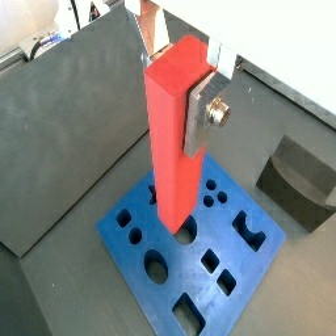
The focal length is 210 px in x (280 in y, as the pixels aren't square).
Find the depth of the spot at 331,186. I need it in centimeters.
40.1
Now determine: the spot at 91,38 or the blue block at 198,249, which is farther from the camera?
spot at 91,38
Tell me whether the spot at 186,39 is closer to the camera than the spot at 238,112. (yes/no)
yes
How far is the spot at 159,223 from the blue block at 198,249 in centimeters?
7.2
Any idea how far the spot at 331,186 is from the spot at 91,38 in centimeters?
52.3
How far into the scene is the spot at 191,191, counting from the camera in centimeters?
20.5
